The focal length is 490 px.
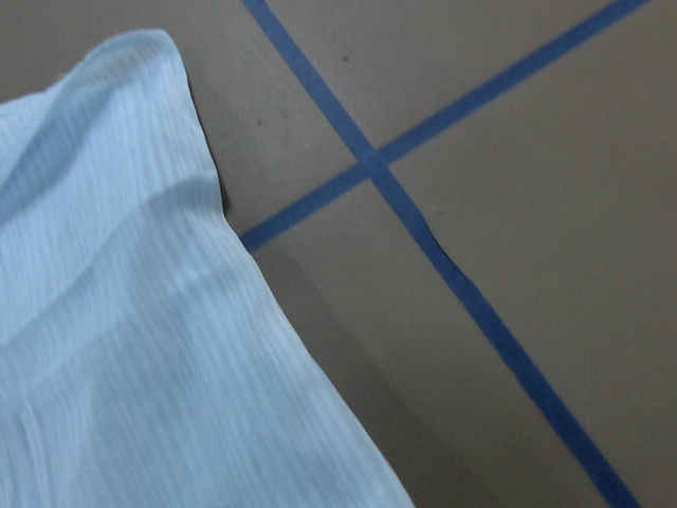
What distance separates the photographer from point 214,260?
214mm

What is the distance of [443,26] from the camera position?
9.87 inches

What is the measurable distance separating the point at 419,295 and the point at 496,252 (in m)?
0.040

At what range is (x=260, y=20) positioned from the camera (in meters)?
0.263

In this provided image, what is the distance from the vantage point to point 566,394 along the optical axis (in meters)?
0.201

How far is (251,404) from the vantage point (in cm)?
19.8

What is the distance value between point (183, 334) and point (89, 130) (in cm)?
11.4

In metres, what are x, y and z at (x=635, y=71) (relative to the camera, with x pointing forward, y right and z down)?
(0.235, 0.142, -0.087)

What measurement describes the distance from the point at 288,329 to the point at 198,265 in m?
0.049

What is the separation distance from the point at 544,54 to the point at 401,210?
0.353 feet

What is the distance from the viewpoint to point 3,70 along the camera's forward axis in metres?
0.268

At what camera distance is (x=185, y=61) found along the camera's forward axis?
260 millimetres

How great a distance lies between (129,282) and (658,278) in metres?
0.228

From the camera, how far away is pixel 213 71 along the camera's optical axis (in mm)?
257

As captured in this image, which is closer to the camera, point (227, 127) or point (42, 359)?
point (42, 359)

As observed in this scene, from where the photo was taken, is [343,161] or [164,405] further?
[343,161]

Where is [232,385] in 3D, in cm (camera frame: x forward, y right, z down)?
(20.1, -4.4, 5.5)

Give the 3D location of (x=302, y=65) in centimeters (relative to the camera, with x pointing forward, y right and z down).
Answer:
(25.3, -2.0, -9.7)

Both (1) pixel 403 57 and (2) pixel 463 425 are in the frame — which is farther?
(1) pixel 403 57

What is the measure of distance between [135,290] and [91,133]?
8.6 centimetres

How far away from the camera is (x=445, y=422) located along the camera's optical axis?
20.3 cm
